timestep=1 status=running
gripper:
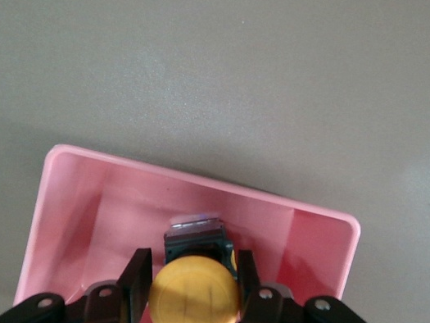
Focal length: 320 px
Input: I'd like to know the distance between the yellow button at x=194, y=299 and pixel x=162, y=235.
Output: 82 mm
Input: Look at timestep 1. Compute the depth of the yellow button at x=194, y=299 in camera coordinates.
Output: 132 mm
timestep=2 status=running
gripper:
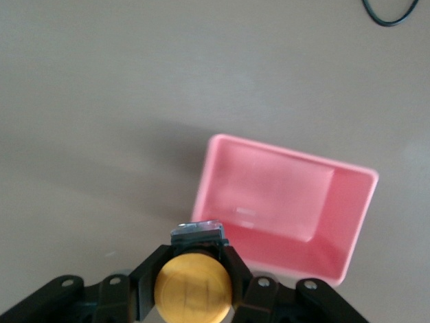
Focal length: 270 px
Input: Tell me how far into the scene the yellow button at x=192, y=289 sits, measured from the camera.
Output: 126 mm
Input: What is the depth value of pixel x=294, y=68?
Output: 276 mm
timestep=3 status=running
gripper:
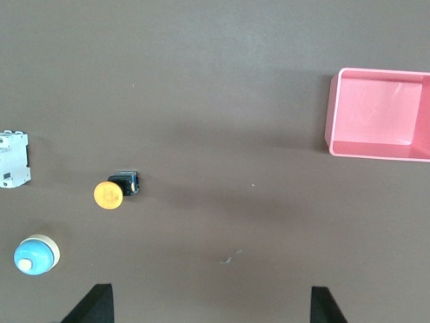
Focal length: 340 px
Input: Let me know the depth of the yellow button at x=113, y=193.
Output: 453 mm
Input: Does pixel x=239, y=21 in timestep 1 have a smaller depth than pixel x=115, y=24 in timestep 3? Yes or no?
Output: Yes
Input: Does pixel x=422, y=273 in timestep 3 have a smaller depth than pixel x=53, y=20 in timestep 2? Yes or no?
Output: No
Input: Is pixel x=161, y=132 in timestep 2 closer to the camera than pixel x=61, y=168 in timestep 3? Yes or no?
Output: Yes
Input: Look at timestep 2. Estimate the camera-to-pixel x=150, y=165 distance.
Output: 300 mm
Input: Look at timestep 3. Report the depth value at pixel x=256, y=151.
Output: 499 mm
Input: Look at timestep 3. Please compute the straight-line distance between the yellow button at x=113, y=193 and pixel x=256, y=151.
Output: 208 mm
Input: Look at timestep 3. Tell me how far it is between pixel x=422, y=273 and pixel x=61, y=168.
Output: 597 mm
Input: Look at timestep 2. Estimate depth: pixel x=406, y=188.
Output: 289 mm
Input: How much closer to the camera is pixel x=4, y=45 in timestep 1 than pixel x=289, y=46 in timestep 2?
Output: 75 mm
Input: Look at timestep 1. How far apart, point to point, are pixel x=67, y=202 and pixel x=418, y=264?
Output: 231 mm
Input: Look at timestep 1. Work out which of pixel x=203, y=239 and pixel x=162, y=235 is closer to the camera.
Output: Pixel x=203, y=239
